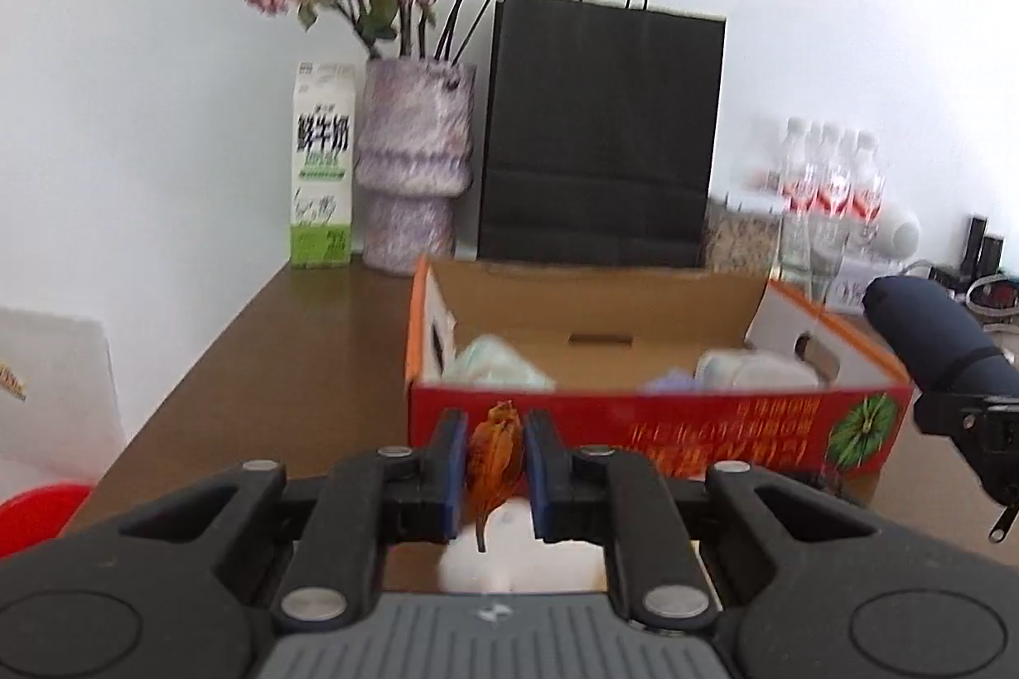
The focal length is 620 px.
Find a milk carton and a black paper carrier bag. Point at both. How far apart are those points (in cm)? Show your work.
Milk carton: pixel (325, 89), depth ≈ 67.0 cm
Black paper carrier bag: pixel (601, 96), depth ≈ 66.8 cm
Gap in the image plane ≈ 31.3 cm
Depth gap = 67.0 − 66.8 = 0.2 cm
Distance = √(gap in the image plane² + depth gap²) = √(31.3² + 0.2²) = 31.3 cm
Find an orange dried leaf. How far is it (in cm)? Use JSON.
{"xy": [495, 455], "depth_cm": 13.0}
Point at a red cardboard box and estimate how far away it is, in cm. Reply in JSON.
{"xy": [601, 331], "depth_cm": 56.3}
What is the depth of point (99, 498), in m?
0.281
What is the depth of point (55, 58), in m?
0.720
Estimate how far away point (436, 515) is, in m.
0.091
